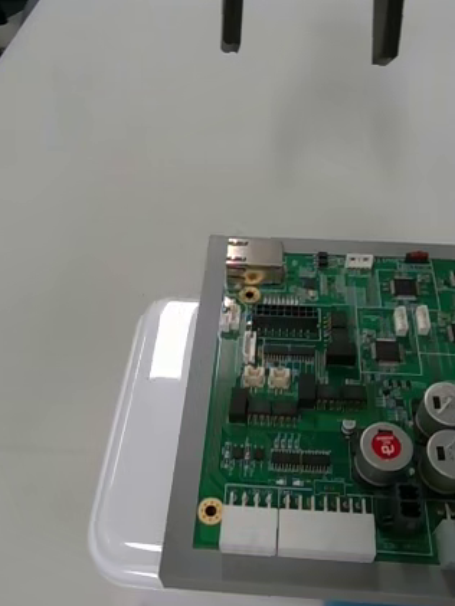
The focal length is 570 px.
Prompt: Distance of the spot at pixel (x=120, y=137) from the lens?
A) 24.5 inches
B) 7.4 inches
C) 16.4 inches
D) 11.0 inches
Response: A)

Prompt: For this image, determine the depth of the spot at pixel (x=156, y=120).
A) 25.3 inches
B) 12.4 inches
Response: A)

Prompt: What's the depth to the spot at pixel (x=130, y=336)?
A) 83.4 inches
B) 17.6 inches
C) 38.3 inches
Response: B)

